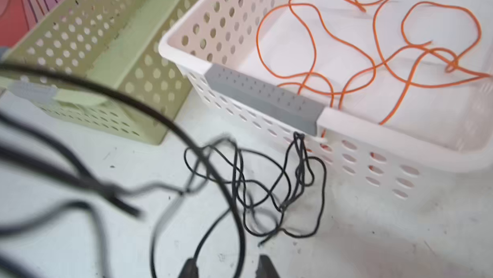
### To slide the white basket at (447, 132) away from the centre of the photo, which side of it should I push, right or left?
left

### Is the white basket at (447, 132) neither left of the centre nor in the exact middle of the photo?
yes

